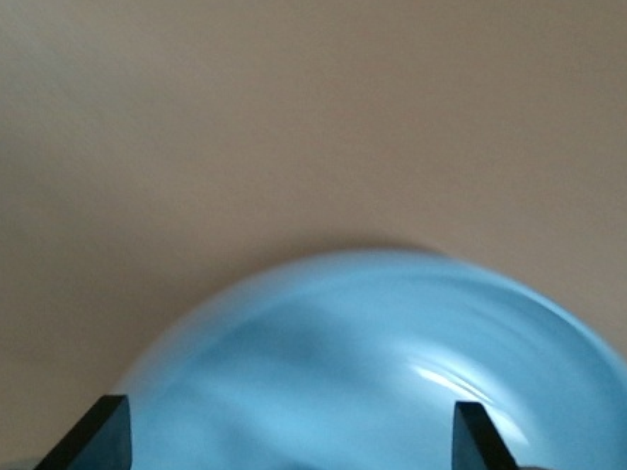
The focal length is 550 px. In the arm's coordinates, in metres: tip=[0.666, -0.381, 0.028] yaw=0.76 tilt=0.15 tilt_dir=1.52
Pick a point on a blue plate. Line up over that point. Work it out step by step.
Blue plate: at (292, 404)
Going straight down, the gripper lands at: (289, 400)
Error right in the picture ≈ 0.001 m
Error up in the picture ≈ -0.001 m
Picture right, in the arm's axes = (cos(yaw), sin(yaw)) = (cos(0.76), sin(0.76)) = (0.725, 0.689)
Picture up, in the arm's axes = (-sin(yaw), cos(yaw)) = (-0.689, 0.725)
Move = error right · picture right + error up · picture up = 0.001 · (0.725, 0.689) + (-0.001) · (-0.689, 0.725) = (0.001, 0.000) m
New position = tip + move = (0.666, -0.381) + (0.001, 0.000) = (0.667, -0.381) m
Length of the move = √(0.001² + 0.000²) = 0.001 m
Already lined up (within 0.02 m)? 0.001 < 0.02, so yes
